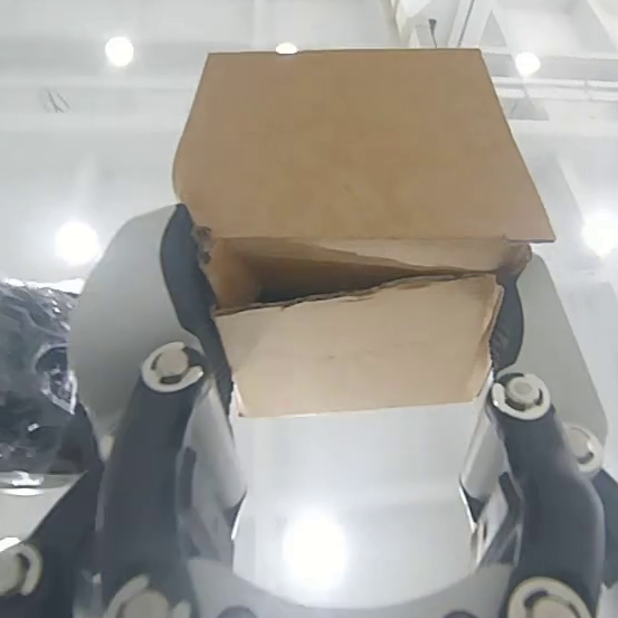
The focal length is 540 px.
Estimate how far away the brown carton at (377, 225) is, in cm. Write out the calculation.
Real span ~ 7.2 cm
Edge pixels: (199, 238), (545, 213)
Span in the image = sqrt((545 - 199)**2 + (238 - 213)**2) = 347 px
Distance = focal length * real span / span in the image = 540 * 7.2 / 347 = 11.2 cm
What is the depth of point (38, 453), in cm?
37.9
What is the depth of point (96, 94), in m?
7.04
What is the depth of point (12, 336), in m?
0.38
